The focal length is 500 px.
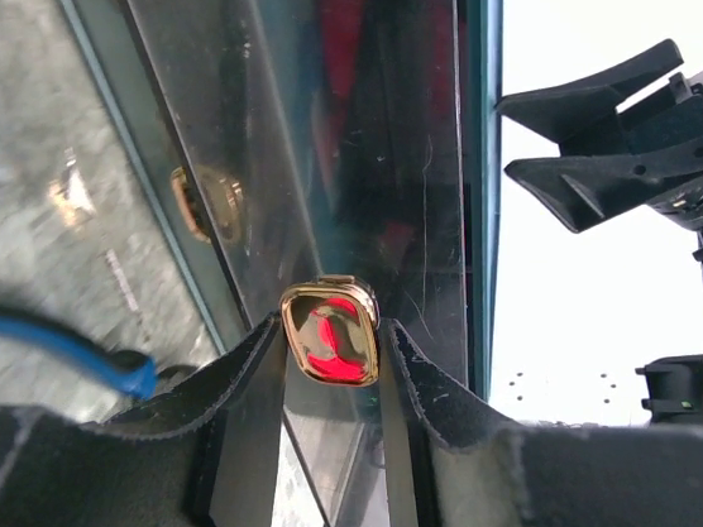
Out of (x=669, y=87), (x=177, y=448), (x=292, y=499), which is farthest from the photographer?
(x=292, y=499)

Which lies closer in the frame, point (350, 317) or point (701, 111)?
point (350, 317)

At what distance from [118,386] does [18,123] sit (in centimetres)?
10.9

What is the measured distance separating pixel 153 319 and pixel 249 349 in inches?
6.41

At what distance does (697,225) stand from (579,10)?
1.286ft

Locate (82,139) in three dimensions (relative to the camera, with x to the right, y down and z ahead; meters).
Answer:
(-0.113, -0.052, 0.208)

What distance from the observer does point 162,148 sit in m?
0.242

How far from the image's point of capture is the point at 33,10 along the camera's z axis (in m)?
0.185

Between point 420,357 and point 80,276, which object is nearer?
point 420,357

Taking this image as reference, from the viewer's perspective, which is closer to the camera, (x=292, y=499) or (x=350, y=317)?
(x=350, y=317)

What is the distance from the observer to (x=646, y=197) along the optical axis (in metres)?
0.322

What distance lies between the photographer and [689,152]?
0.986 ft

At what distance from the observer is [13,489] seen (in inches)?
1.21

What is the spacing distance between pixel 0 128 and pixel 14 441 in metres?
0.184

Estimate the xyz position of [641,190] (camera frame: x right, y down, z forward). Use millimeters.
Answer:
(192, -48, 323)

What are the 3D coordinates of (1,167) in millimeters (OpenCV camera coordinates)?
(-124, -34, 175)

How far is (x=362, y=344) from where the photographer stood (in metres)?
0.118

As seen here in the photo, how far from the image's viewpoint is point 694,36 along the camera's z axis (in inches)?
24.90

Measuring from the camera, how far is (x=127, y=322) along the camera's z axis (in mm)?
235

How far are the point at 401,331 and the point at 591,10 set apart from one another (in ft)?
2.286

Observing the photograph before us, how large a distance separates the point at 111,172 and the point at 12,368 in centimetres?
9.2

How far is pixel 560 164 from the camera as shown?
0.322m

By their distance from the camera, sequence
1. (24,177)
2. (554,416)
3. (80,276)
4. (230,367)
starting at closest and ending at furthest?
(230,367), (24,177), (80,276), (554,416)
